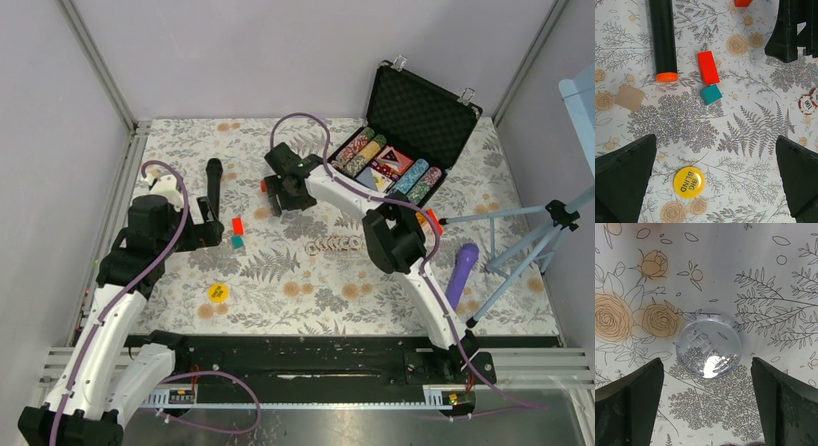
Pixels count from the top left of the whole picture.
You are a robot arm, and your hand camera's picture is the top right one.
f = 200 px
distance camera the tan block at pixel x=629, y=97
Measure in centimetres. 30.9 cm
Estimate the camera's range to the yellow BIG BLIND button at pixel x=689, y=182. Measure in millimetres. 319 mm
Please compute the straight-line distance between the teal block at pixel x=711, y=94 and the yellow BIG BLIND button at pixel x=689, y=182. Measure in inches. 5.7 in
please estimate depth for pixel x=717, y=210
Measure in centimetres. 32.9 cm
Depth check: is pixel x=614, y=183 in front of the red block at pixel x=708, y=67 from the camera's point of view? yep
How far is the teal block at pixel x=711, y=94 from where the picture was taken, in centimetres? 31.8 cm
